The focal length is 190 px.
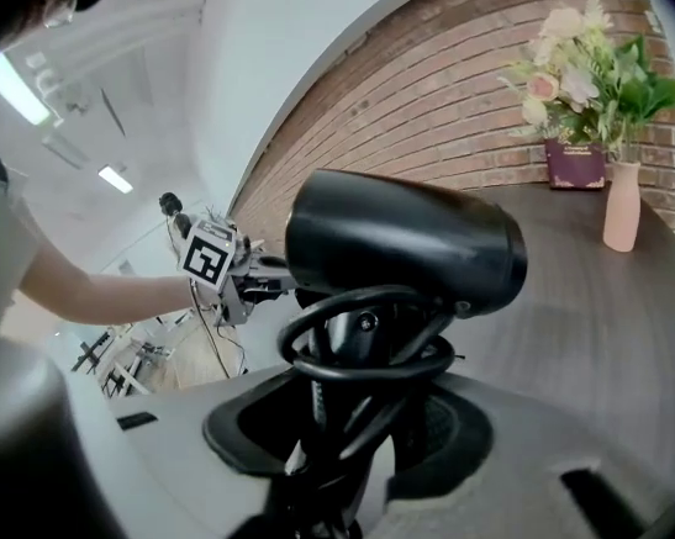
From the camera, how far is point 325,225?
0.081m

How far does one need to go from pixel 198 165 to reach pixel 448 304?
4606 millimetres

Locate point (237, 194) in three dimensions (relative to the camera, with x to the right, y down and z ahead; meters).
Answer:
(-1.419, -1.061, 2.366)

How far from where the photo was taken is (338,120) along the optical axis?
0.739 m

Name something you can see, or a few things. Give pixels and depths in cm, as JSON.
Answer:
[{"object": "hair dryer", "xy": [405, 246], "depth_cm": 7.3}]

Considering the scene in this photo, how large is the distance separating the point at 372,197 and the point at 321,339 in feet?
0.221

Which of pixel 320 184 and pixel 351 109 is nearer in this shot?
pixel 320 184

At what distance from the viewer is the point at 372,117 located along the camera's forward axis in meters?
0.631

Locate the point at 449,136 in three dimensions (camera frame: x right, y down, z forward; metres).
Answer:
(0.371, -0.448, 0.482)

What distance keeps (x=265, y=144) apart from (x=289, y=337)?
5.020ft

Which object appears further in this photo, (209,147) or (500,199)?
(209,147)

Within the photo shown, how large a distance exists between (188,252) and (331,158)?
3.093 ft

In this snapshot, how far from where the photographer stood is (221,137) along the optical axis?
1489 mm

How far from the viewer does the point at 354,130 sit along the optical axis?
2.373ft

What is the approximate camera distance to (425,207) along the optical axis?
0.073 m

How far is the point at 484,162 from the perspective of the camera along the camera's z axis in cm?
45.1

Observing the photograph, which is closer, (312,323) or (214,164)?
(312,323)

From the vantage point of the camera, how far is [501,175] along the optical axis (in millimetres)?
432
